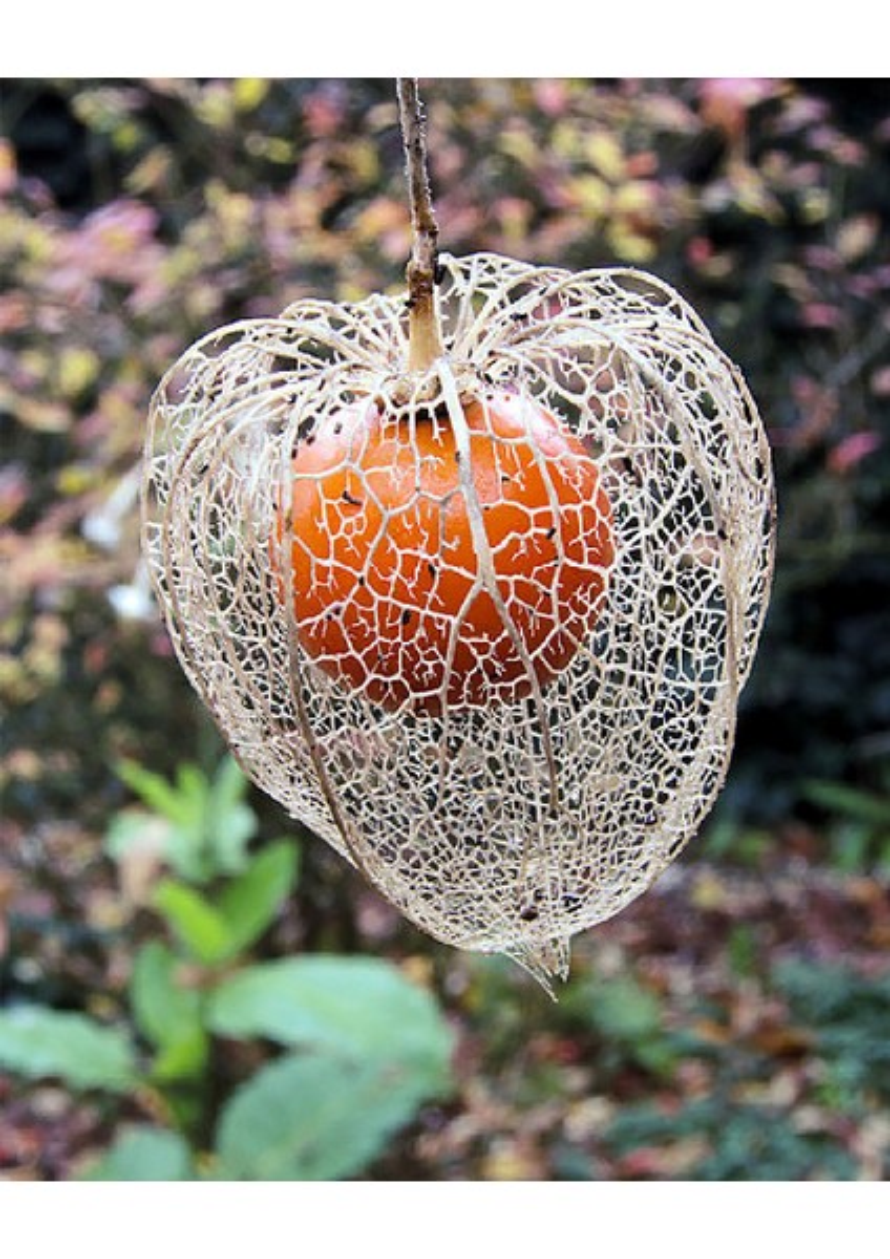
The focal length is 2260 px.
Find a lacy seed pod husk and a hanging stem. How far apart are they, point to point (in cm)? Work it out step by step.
Lacy seed pod husk: pixel (471, 582), depth ≈ 14.8 cm
Hanging stem: pixel (422, 238), depth ≈ 14.3 cm
Gap across the image ≈ 2.2 cm
Depth gap = 14.8 - 14.3 = 0.5 cm
Distance = √(gap across the image² + depth gap²) = √(2.2² + 0.5²) = 2.3 cm
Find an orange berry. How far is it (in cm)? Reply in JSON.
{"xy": [448, 550], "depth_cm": 14.8}
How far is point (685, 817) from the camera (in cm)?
16.1
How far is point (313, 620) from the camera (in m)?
0.153
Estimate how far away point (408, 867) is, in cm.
15.7
